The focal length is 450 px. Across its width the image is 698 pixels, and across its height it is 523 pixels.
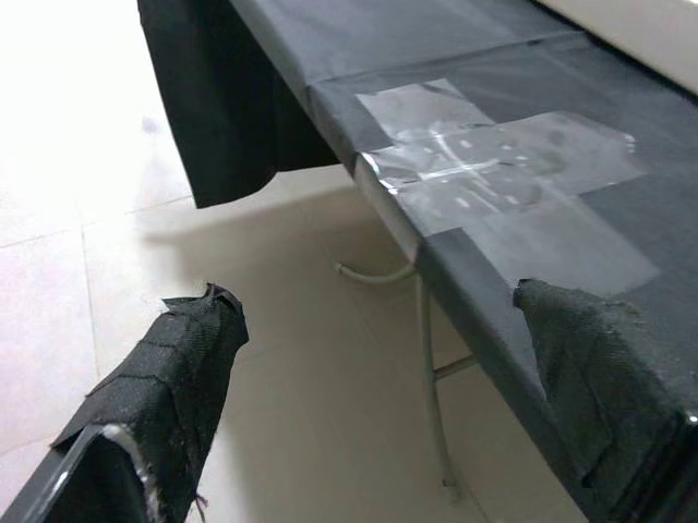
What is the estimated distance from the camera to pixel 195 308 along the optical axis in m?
0.086

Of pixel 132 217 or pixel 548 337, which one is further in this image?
pixel 132 217

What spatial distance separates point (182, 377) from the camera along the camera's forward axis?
2.79 inches

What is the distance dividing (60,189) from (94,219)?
0.559ft

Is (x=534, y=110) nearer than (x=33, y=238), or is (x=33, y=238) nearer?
(x=534, y=110)

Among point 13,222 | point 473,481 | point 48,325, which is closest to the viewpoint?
point 473,481

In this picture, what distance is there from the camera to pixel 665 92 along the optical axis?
26.3cm

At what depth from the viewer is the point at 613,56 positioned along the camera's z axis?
28.8cm

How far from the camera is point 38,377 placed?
2.729 feet

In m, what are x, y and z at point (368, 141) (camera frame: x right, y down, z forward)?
(0.007, -0.064, 0.235)

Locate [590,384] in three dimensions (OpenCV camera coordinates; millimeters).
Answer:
(40, 21, 75)

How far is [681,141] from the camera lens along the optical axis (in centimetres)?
23.4

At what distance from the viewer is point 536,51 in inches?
11.53

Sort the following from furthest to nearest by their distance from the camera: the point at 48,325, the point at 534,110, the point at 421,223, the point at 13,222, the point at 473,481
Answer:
the point at 13,222, the point at 48,325, the point at 473,481, the point at 534,110, the point at 421,223

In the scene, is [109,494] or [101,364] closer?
[109,494]

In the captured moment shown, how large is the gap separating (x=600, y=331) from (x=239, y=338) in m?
0.073

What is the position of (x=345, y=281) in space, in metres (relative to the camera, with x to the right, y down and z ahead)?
(-0.022, 0.045, 1.018)

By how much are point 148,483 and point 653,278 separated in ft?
0.602

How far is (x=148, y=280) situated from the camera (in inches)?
39.18

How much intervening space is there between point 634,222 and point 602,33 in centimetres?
17.2

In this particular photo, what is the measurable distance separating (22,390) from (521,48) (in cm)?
96.5

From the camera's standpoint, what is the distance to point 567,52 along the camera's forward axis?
0.291m

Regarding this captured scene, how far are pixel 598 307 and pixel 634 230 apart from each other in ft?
0.446
